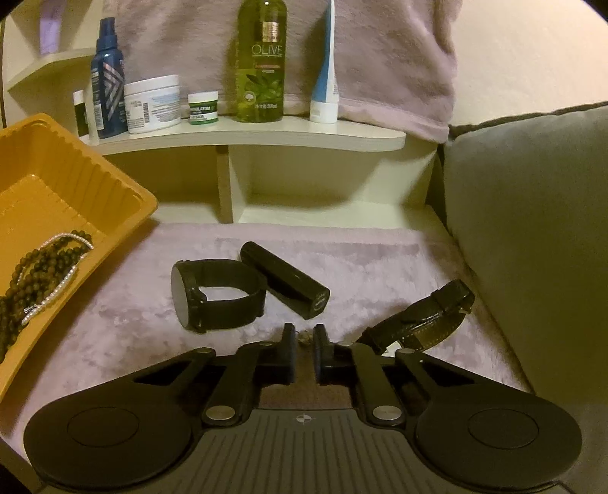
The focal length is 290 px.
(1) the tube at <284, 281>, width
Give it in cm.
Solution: 2.5
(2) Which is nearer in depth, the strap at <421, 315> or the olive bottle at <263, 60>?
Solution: strap
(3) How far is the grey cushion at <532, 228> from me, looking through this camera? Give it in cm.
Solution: 14.9
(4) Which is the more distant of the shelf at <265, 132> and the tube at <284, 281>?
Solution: shelf
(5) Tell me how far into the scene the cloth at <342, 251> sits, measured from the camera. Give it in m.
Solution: 0.251
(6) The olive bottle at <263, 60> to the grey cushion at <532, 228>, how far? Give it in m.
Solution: 0.260
